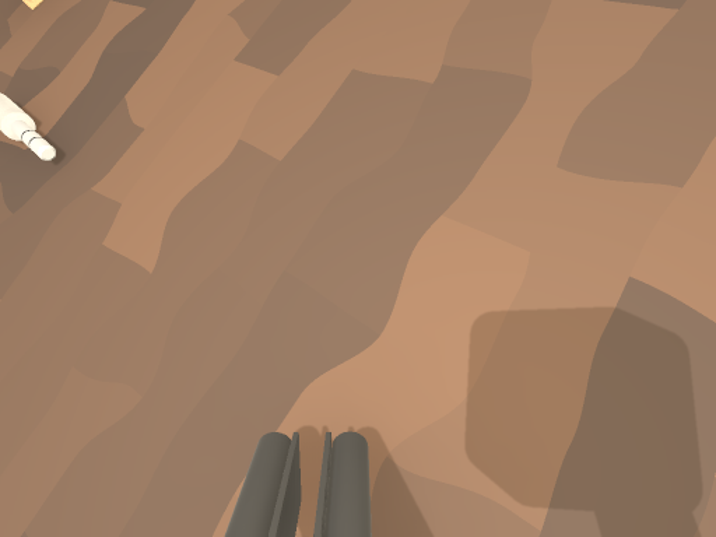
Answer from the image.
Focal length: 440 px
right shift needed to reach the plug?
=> no
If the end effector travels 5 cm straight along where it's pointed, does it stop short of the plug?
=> yes
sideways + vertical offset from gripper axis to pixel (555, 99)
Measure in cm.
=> right by 6.5 cm, up by 8.2 cm
